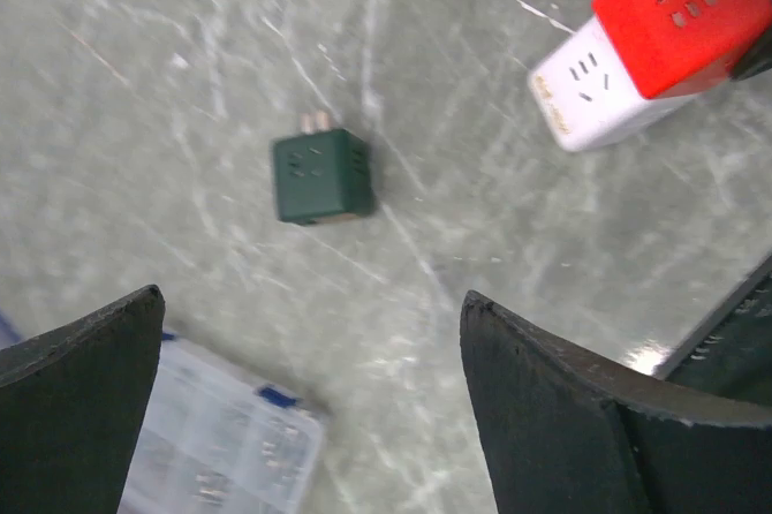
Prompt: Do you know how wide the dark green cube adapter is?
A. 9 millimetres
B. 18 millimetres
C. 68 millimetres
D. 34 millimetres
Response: C.

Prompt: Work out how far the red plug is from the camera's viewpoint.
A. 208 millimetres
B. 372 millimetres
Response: A.

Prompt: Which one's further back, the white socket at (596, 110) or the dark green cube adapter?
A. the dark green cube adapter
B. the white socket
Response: A.

